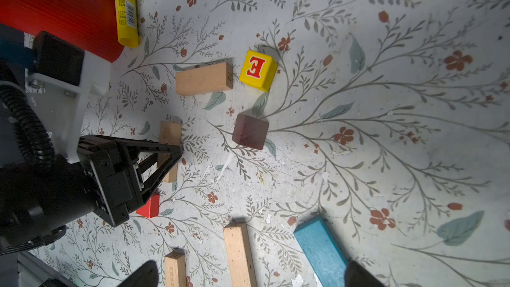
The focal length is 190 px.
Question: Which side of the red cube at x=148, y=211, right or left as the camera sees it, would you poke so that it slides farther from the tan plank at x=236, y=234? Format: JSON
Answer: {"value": "right"}

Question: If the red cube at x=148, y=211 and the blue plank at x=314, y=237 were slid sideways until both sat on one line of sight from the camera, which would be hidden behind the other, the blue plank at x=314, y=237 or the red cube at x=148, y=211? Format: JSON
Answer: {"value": "the red cube"}

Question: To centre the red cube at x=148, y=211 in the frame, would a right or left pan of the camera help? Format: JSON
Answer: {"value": "left"}

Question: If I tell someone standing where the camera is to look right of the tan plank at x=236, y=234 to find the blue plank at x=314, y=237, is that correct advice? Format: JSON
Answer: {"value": "yes"}

